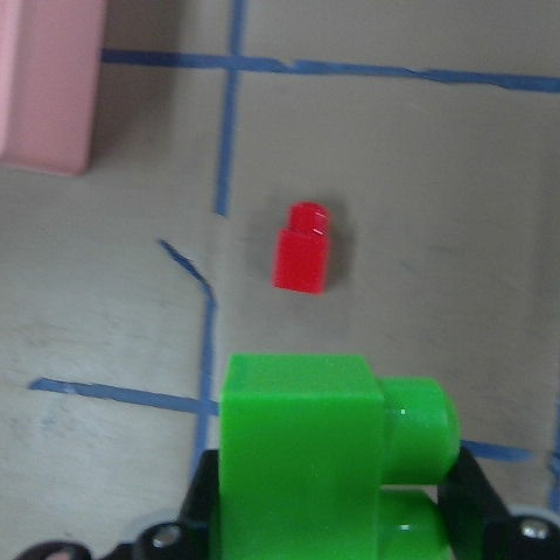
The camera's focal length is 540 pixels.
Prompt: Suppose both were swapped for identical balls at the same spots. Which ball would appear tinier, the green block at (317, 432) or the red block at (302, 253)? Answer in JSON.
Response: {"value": "the red block"}

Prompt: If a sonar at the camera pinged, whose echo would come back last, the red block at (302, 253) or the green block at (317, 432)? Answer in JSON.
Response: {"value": "the red block"}

